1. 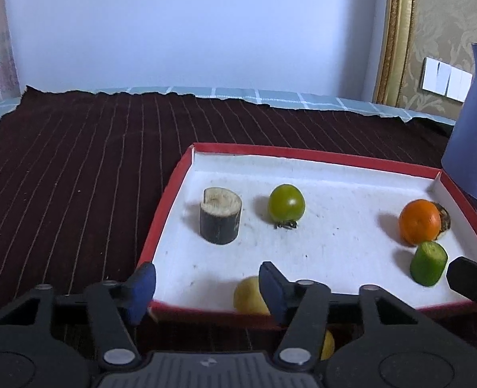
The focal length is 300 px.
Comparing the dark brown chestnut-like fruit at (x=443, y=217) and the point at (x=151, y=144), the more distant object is the point at (x=151, y=144).
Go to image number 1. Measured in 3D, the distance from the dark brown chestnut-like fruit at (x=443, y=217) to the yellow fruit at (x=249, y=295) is 22.3 centimeters.
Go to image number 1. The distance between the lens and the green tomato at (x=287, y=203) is 25.4 centimeters.
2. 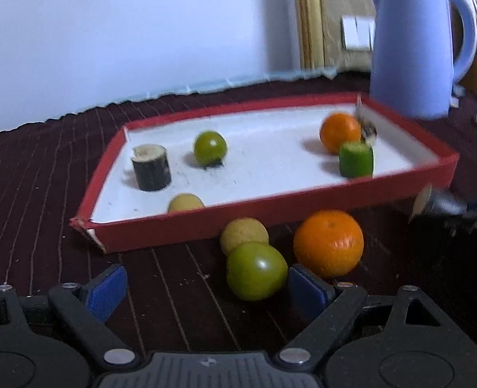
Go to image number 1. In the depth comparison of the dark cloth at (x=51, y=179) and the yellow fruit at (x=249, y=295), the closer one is the yellow fruit.
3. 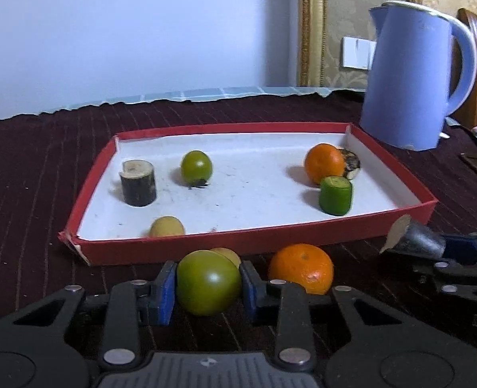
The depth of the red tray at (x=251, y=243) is 21.5 centimeters.
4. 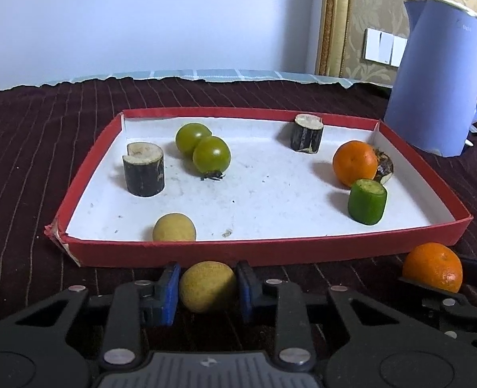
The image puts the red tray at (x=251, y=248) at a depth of 17.0 centimeters.
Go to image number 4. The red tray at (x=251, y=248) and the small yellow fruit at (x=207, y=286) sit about 4.6 centimeters from each other.
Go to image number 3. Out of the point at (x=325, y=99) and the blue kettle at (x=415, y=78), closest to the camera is the blue kettle at (x=415, y=78).
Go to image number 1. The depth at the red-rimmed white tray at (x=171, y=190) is 25.1 centimeters.
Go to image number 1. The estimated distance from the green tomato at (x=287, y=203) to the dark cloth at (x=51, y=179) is 26.4 centimeters.
